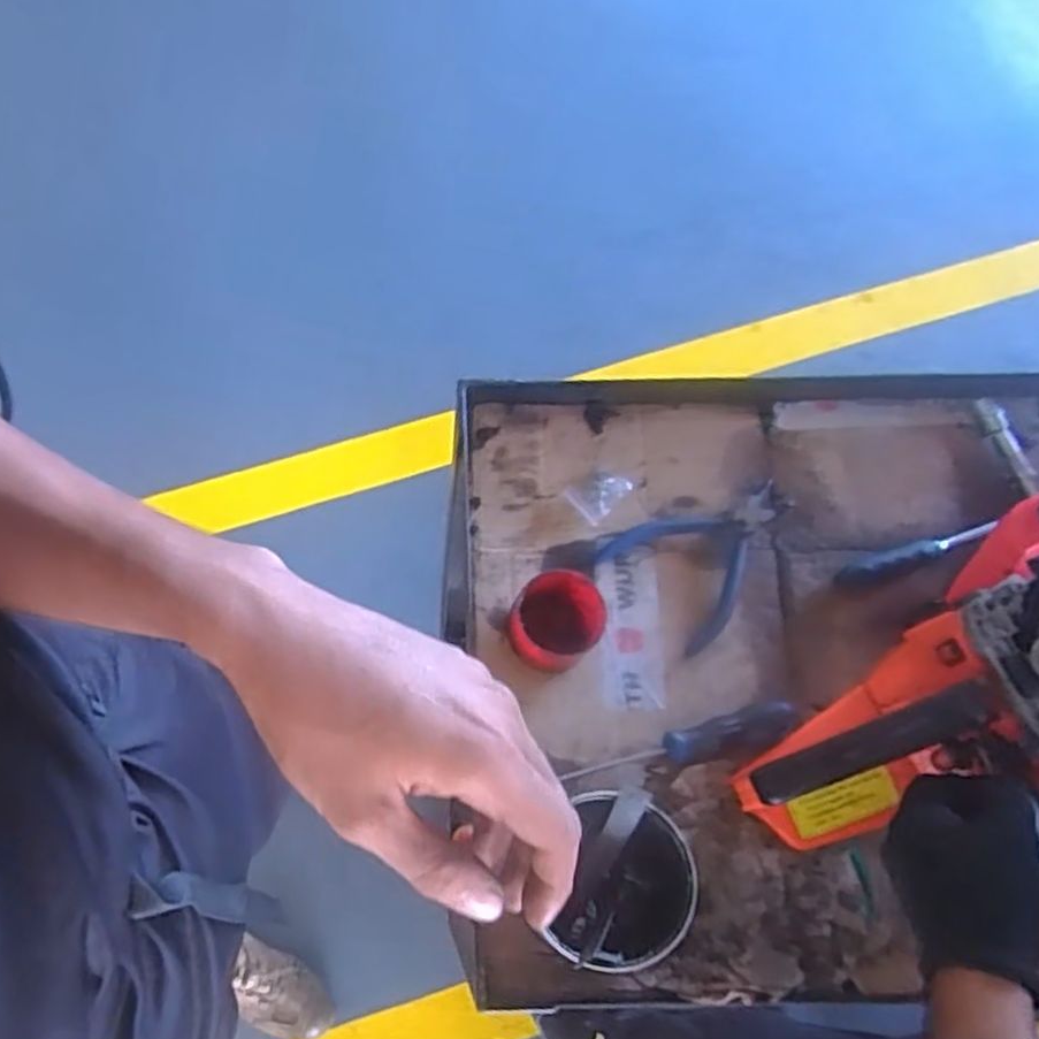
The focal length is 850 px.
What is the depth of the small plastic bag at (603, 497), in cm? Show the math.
Edge pixels: (580, 519), (624, 475)
Actual size ≈ 5.1 cm
Size in the image = √((624 − 580)² + (519 − 475)²) = 62 px
Distance from the camera = focal length × actual size ÷ size in the image = 850 × 5.1 ÷ 62 = 69.9 cm
